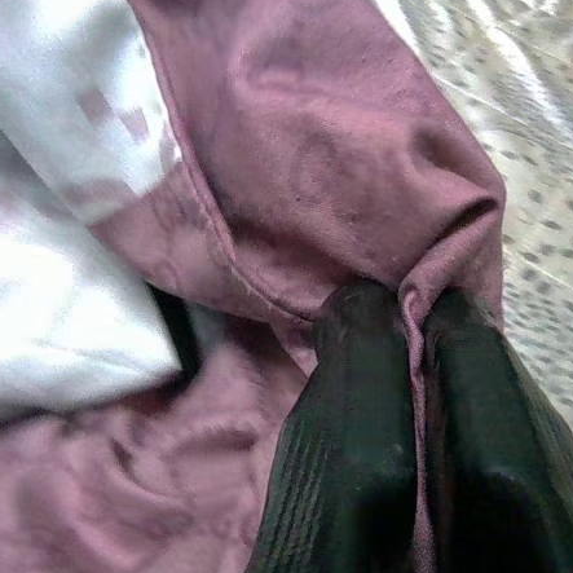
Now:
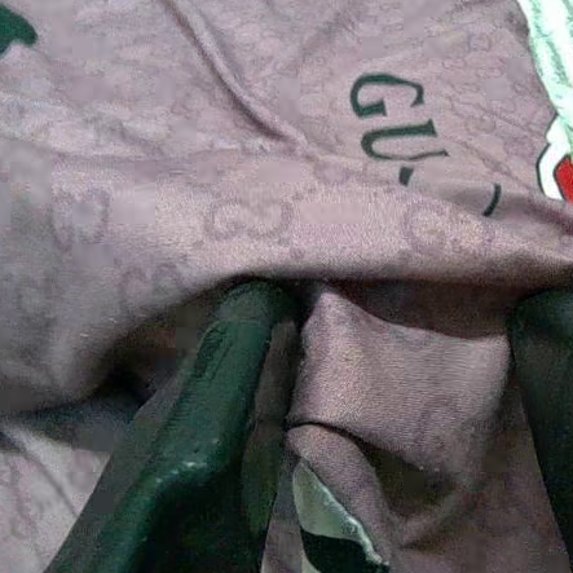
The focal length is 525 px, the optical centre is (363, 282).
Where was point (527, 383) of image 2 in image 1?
on the gripper
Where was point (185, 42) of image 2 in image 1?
out of view
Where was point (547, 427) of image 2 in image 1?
on the gripper
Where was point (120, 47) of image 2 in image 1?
out of view
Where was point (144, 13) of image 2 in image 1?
out of view
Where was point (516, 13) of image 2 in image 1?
out of view
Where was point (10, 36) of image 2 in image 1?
out of view
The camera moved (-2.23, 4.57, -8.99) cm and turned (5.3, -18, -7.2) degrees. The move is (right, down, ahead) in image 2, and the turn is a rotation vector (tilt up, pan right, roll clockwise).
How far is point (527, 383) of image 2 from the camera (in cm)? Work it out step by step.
In image 1: it moves with the camera, so can't triangulate
Estimated depth ≈ 8.6 cm
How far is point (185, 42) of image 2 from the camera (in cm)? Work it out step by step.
In image 1: out of view, so can't triangulate
Estimated depth ≈ 34.7 cm
